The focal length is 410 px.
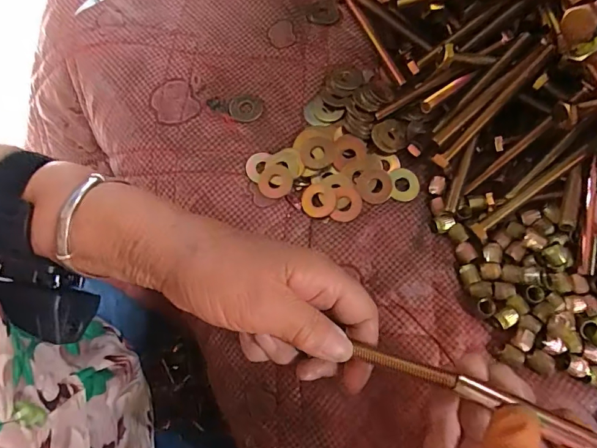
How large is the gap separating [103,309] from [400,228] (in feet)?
0.881

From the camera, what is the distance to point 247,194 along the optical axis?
0.291 meters

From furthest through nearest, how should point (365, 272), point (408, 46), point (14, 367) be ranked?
point (408, 46) → point (365, 272) → point (14, 367)

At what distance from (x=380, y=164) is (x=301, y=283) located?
0.416 feet

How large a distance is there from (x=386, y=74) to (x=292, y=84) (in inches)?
2.95

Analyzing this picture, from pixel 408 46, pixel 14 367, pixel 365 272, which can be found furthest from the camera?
pixel 408 46

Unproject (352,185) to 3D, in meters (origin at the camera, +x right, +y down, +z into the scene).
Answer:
(0.038, -0.027, 0.289)

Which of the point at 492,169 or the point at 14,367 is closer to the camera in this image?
the point at 14,367

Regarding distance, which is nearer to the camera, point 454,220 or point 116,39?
point 454,220

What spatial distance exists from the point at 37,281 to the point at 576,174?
340mm

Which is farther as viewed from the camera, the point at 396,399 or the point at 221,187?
the point at 221,187

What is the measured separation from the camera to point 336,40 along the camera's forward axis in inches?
13.23

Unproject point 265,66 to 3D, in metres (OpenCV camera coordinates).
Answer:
(-0.025, -0.123, 0.328)

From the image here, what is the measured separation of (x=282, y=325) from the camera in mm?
198

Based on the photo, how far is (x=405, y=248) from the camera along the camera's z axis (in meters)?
0.275

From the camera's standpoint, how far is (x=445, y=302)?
262 millimetres

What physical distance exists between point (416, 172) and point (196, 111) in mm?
166

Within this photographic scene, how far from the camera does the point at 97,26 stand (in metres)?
0.340

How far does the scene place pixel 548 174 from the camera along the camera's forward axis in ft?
0.877

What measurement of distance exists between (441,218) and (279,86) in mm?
157

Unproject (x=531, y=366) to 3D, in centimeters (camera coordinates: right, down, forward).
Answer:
(14.0, 8.6, 24.3)

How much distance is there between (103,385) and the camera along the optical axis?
0.966ft

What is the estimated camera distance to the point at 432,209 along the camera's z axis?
28.5 cm
